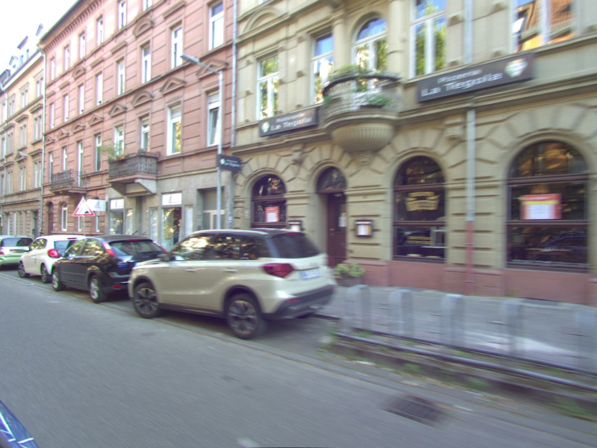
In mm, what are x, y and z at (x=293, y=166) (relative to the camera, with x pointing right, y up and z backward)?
(-145, 1750, -11726)

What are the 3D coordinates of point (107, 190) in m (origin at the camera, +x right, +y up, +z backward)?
(-10.55, 1.82, -20.38)

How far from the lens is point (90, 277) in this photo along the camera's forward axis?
8416 mm

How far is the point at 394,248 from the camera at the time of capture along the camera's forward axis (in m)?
9.96

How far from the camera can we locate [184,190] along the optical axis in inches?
609

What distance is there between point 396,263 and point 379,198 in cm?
170

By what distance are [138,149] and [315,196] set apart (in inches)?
448

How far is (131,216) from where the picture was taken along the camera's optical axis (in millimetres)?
18711

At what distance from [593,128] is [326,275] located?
5.73 meters

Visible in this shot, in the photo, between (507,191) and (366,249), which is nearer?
(507,191)

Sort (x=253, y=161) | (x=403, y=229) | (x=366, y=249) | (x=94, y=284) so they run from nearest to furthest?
(x=94, y=284)
(x=366, y=249)
(x=403, y=229)
(x=253, y=161)

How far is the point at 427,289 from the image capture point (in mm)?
9113

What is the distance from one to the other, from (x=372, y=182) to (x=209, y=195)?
25.0 ft

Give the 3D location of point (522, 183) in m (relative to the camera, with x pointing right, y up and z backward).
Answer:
(4.82, 0.84, -8.11)

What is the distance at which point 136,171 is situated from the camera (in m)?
16.4

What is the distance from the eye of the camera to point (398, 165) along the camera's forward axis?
966 centimetres

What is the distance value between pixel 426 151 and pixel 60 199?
996 inches

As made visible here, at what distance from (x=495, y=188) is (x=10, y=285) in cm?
1378

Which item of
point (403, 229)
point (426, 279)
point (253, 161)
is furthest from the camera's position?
point (253, 161)

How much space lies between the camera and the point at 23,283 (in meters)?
11.9

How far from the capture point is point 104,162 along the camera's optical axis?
20.9 metres

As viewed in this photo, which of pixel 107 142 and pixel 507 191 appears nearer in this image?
pixel 507 191

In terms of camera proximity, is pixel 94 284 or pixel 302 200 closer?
pixel 94 284
